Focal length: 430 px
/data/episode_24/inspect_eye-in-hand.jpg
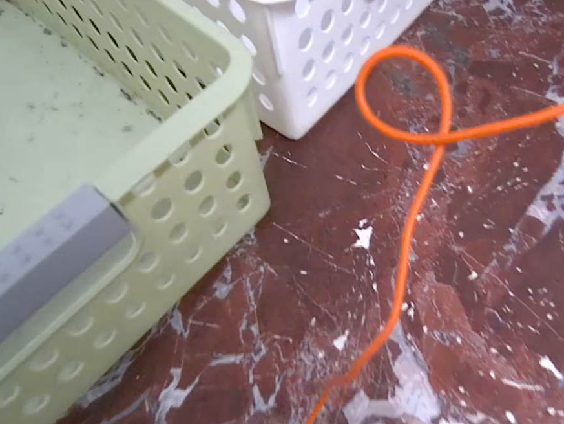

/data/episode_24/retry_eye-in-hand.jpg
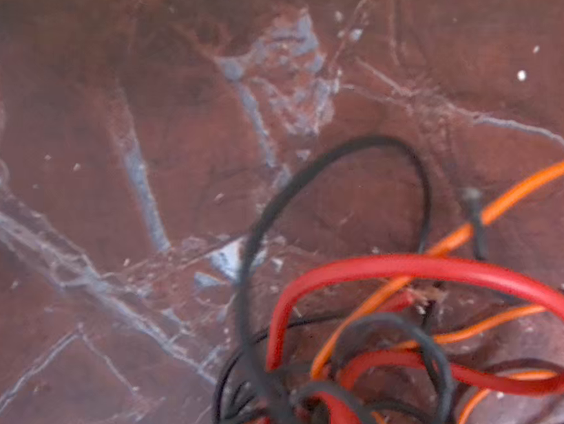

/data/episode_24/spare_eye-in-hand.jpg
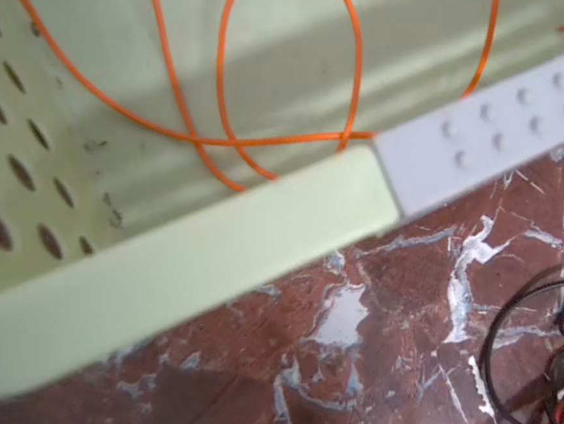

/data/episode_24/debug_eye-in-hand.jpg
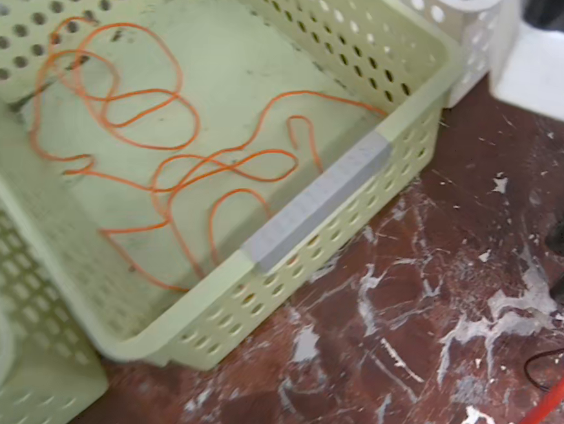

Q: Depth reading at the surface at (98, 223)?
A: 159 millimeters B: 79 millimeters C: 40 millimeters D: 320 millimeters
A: D
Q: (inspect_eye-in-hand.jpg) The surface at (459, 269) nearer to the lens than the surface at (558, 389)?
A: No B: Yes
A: A
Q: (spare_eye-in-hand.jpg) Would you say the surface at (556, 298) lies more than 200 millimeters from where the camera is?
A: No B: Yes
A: A
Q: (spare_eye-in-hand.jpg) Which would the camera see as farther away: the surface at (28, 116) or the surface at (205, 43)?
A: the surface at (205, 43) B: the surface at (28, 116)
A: A
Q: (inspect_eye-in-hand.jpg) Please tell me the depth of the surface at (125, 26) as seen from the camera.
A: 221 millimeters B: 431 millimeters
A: A
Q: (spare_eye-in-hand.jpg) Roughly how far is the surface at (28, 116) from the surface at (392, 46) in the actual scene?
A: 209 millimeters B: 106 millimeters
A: B
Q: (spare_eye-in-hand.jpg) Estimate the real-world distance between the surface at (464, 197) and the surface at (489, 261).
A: 23 millimeters.
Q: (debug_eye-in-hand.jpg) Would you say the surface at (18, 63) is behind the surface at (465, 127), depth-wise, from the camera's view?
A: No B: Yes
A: B
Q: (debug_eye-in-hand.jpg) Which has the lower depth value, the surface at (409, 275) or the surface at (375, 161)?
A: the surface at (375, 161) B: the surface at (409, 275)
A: A
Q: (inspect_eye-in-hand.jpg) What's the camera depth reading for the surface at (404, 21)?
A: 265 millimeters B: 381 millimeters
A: A
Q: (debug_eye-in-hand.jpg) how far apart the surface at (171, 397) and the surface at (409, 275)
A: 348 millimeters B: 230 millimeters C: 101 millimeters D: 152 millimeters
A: D
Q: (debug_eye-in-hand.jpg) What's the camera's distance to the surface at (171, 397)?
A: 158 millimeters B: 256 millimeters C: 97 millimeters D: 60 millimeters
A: B
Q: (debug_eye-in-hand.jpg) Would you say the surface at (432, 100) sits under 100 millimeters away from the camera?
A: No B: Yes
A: A
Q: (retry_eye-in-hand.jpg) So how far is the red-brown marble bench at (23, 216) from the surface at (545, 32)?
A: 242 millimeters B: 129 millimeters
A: B
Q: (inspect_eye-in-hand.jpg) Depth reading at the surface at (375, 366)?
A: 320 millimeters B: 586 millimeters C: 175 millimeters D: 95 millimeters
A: C
